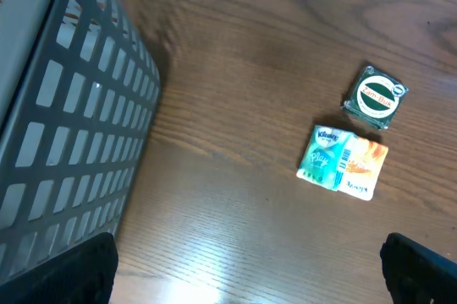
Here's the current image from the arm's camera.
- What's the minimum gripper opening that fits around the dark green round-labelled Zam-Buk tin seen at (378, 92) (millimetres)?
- around 62 millimetres
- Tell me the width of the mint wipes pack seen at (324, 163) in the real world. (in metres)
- around 0.053 metres
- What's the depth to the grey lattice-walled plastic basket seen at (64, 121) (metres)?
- around 0.180 metres
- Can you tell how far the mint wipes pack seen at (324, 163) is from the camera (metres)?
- around 0.340 metres
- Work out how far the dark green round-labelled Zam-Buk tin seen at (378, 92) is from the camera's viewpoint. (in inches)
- around 14.1 inches
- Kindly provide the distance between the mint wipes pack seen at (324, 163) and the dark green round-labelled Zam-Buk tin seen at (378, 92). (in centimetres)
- around 12.2 centimetres
